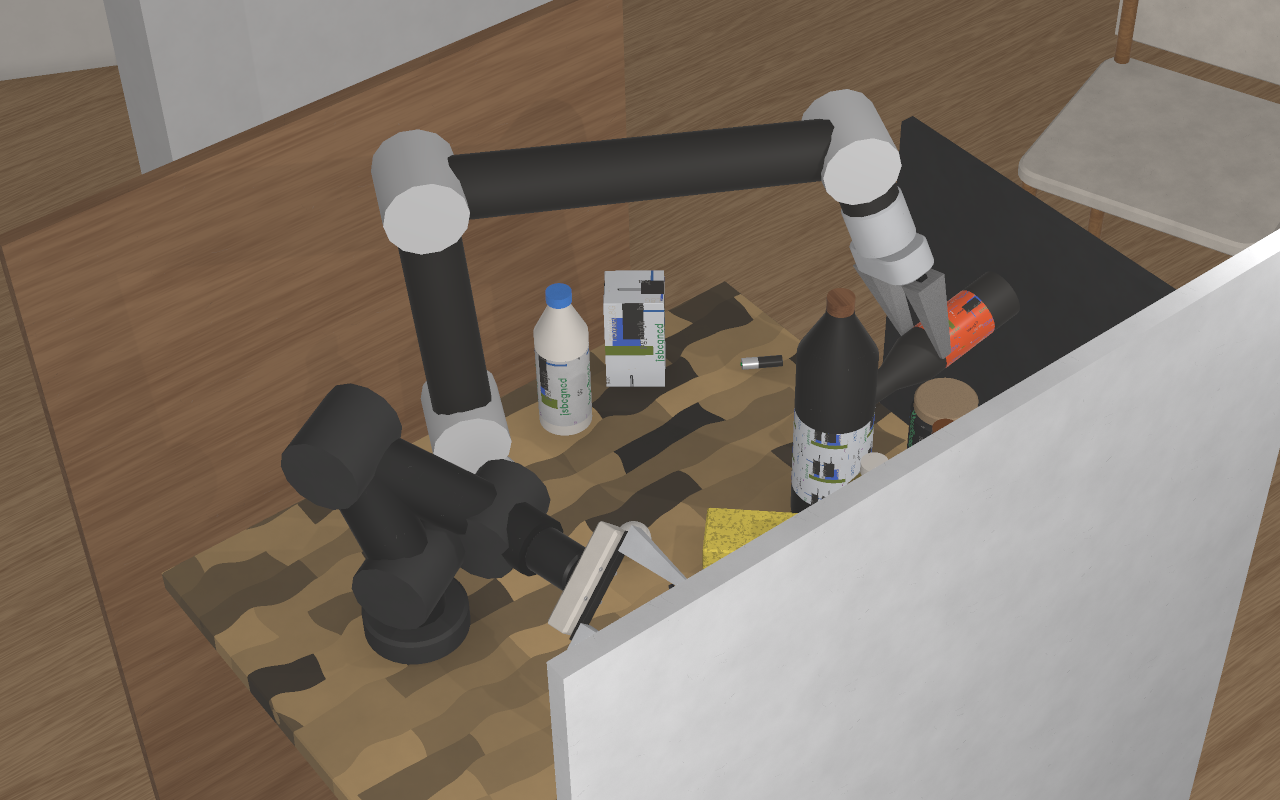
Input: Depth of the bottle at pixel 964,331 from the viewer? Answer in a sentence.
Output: Along the camera's viewing axis, the bottle at pixel 964,331 is 2.42 m out.
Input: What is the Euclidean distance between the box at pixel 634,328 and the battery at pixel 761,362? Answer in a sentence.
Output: The Euclidean distance from the box at pixel 634,328 to the battery at pixel 761,362 measures 0.18 m.
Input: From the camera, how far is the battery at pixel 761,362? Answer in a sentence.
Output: Along the camera's viewing axis, the battery at pixel 761,362 is 2.59 m out.
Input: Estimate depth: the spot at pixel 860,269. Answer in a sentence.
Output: The spot at pixel 860,269 has a depth from the camera of 2.39 m.
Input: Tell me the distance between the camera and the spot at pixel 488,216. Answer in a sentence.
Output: From the look of it, the spot at pixel 488,216 is 2.15 m from the camera.
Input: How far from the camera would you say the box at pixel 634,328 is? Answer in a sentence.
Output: The distance from the camera to the box at pixel 634,328 is 2.52 m.
